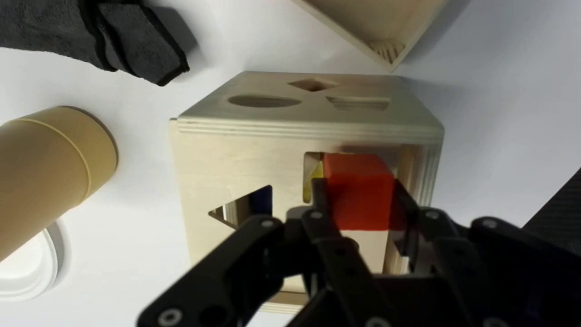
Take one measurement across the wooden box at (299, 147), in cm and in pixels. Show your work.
Actual size ≈ 15.4 cm
Opposite edges: (178, 178), (431, 114)
Size in pixels = √((431 - 178)² + (178 - 114)²) = 261 px
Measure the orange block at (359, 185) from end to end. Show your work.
Actual size ≈ 4.0 cm
Opposite edges: (359, 154), (359, 230)
Size in pixels = 230 - 154 = 76 px
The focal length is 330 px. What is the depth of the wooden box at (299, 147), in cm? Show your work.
Distance = focal length · actual size / size in pixels = 330 · 15.4 / 261 = 19.5 cm
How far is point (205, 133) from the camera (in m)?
0.19
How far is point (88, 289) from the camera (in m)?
0.46
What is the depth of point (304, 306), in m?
0.09
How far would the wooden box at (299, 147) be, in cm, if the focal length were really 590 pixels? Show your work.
Distance = focal length · actual size / size in pixels = 590 · 15.4 / 261 = 34.8 cm
